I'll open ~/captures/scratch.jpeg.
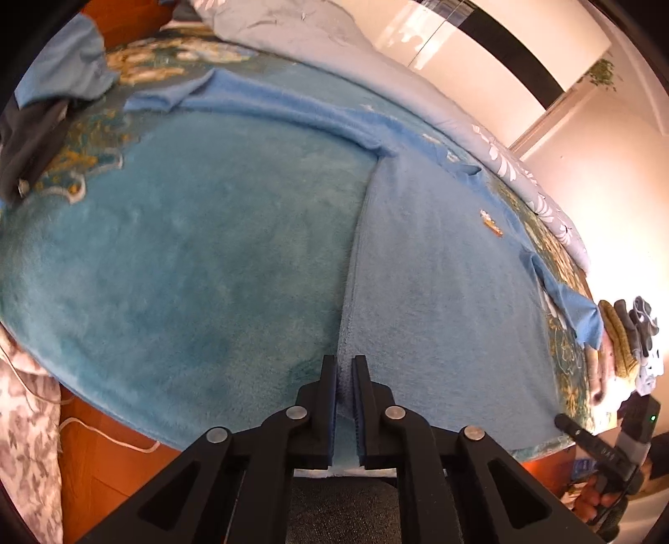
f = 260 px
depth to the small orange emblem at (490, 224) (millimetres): 330
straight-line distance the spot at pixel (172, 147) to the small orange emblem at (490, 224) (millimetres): 406
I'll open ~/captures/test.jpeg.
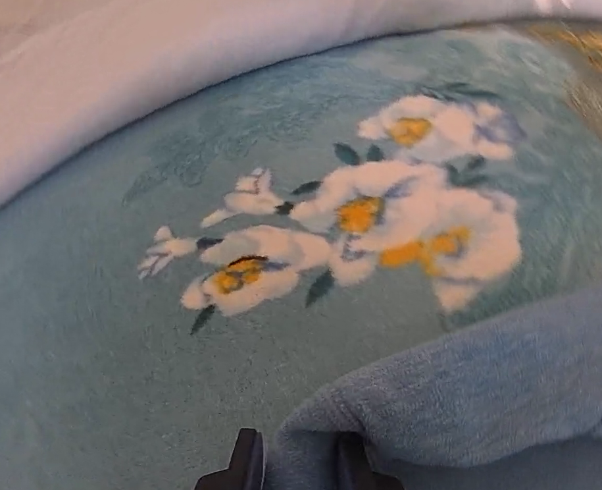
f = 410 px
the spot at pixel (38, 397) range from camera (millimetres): 160
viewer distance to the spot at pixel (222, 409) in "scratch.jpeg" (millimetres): 98
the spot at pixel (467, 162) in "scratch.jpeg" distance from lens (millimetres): 486
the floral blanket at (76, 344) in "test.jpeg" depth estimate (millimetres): 177
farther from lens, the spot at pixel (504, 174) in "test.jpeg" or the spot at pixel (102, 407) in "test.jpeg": spot at pixel (504, 174) in "test.jpeg"
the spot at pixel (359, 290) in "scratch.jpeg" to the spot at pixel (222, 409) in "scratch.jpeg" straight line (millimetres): 105
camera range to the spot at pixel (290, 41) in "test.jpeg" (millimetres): 287
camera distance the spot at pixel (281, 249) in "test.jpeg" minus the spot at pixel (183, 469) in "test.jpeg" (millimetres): 62
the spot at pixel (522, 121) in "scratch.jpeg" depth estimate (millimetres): 1259
